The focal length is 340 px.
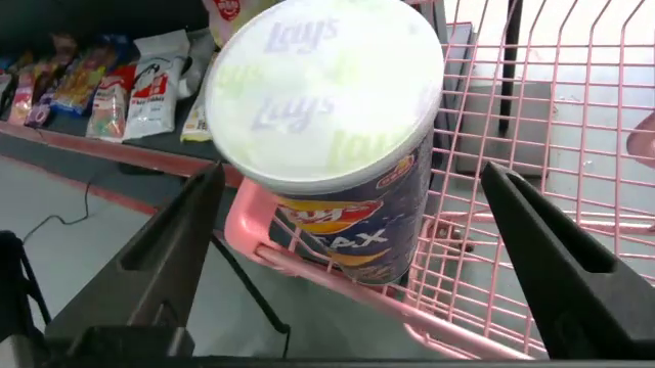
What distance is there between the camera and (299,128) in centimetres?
8.5

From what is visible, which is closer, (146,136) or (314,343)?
(146,136)

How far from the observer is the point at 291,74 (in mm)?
92

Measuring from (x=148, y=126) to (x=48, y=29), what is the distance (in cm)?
67.9

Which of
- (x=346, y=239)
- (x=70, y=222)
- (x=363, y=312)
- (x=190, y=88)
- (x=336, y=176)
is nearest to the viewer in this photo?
(x=336, y=176)

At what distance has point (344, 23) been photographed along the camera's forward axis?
0.313 ft

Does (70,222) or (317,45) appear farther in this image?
(70,222)

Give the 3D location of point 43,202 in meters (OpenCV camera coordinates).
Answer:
(-1.320, 0.085, 1.561)

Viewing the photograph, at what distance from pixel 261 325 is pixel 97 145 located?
0.617 m

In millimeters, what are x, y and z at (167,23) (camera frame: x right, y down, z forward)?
(-347, -357, 733)

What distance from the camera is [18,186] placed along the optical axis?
1.705 m

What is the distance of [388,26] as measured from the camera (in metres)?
0.093

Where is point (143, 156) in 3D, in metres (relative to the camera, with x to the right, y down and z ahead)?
(-0.352, -0.054, 0.649)

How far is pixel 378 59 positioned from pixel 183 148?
55.6 centimetres

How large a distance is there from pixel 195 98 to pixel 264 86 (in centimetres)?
59.5

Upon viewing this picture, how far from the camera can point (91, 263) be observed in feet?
4.170

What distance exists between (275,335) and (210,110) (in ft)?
3.061

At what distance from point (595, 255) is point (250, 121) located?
0.091 metres

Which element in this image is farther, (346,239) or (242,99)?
(346,239)

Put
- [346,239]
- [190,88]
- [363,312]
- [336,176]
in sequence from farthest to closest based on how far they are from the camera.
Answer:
[363,312]
[190,88]
[346,239]
[336,176]

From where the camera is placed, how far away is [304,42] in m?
0.095

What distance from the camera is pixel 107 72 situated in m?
0.764

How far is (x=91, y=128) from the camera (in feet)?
2.350
